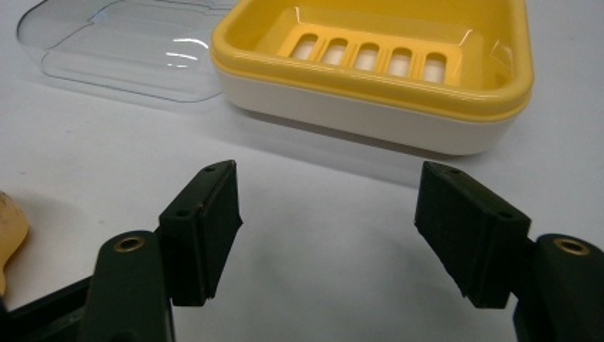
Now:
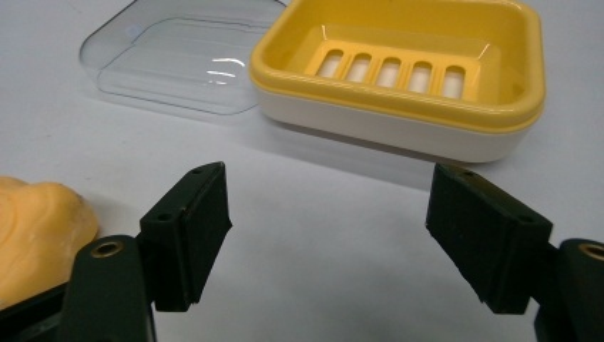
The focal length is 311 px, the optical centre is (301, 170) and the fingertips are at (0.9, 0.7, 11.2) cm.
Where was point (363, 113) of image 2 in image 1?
[339, 99]
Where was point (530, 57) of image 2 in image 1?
[516, 41]
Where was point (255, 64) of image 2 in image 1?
[219, 44]
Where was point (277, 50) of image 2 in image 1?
[243, 33]
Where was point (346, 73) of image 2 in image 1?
[321, 59]
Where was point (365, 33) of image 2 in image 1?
[341, 16]
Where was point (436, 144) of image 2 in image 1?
[417, 135]
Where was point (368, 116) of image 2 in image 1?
[344, 103]
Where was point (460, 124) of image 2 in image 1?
[444, 112]
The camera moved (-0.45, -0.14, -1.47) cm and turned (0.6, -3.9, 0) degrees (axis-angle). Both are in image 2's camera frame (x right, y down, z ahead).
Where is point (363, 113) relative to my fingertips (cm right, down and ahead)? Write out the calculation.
Same point in image 1: (339, 99)
Lens distortion: small
Without the rotation = (339, 99) rotated by (-0.6, 3.9, 0) degrees = (361, 102)
Disparity in y = 102 − 113 = -11 px
Pixels from centre = 102 − 170 = -68 px
Depth = (focal length × move down − pixels from centre × move ahead) / disparity = (311 × (-0.14) − (-68) × (-1.47)) / (-11) = (-43.54 − 99.96) / (-11) = -143.5 / (-11) = 13.0 cm
Right of the camera = (x − centre x) × depth / focal length = (363 − 301) × 13.0 / 311 = 2.6 cm
Down from the camera = (y − centre y) × depth / focal length = (113 − 170) × 13.0 / 311 = -2.4 cm
Offset = (right, down, depth) − fingertips = (2.6, -2.4, 13.0) − (0.9, 0.7, 11.2) = (1.7, -3.1, 1.8) cm
Would the fingertips close on that exact spot? no
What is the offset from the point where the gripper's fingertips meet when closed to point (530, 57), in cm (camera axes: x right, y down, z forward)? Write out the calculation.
Same point in image 1: (516, 41)
Lens distortion: small
Without the rotation = (516, 41) rotated by (-0.6, 3.9, 0) degrees = (548, 38)
Disparity in y = 38 − 57 = -19 px
Pixels from centre = 38 − 170 = -132 px
Depth = (focal length × move down − pixels from centre × move ahead) / disparity = (311 × (-0.14) − (-132) × (-1.47)) / (-19) = (-43.54 − 194.04) / (-19) = -237.58 / (-19) = 12.5 cm
Right of the camera = (x − centre x) × depth / focal length = (530 − 301) × 12.5 / 311 = 9.2 cm
Down from the camera = (y − centre y) × depth / focal length = (57 − 170) × 12.5 / 311 = -4.5 cm
Offset = (right, down, depth) − fingertips = (9.2, -4.5, 12.5) − (0.9, 0.7, 11.2) = (8.3, -5.2, 1.3) cm
Would the fingertips close on that exact spot? no
